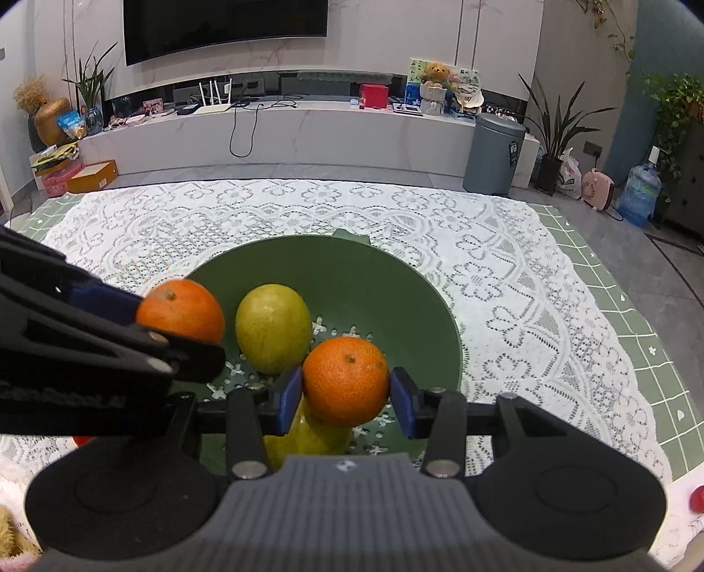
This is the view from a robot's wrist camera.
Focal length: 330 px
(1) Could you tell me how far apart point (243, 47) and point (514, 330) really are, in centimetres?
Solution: 189
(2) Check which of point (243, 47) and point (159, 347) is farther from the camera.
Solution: point (243, 47)
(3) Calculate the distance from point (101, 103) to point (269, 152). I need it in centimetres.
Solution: 134
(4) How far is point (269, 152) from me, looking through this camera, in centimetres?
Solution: 157
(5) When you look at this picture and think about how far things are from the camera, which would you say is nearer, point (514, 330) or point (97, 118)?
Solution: point (514, 330)
